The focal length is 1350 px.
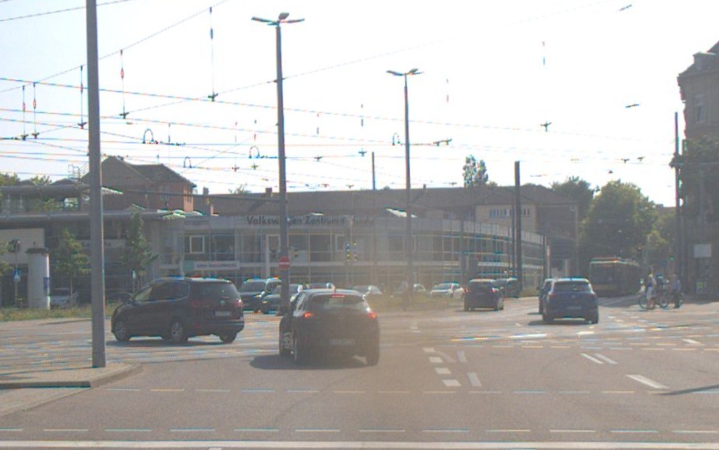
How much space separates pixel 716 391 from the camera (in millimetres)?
20723

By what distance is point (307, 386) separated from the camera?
21.3 metres

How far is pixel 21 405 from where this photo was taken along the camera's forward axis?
17.1 m

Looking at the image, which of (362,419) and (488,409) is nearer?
(362,419)

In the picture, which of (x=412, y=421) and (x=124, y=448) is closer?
(x=124, y=448)

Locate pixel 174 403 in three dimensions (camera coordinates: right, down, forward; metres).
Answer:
(-2.47, 2.27, 17.78)

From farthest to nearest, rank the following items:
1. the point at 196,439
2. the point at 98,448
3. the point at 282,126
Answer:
the point at 282,126 > the point at 196,439 > the point at 98,448

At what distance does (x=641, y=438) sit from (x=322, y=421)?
3.68 meters

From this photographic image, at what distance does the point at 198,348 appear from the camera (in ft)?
106

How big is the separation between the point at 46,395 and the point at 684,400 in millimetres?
8926

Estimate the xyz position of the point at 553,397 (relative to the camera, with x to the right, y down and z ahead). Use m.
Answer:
(2.75, 2.35, 19.49)

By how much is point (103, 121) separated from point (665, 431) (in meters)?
12.6

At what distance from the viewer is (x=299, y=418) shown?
1571 cm

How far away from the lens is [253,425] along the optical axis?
49.4ft

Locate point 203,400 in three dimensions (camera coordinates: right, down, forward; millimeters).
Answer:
(-2135, 2281, 18269)

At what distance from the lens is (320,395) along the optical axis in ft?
64.4

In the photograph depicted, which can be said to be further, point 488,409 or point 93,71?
point 93,71

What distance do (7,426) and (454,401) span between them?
6.79 meters

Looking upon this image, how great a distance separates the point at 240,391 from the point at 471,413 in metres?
4.63

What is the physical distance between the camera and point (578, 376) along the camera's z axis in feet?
78.3

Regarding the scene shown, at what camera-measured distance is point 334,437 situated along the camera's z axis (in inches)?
545

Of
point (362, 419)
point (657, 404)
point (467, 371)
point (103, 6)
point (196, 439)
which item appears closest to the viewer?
point (196, 439)

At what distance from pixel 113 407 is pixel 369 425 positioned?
368cm
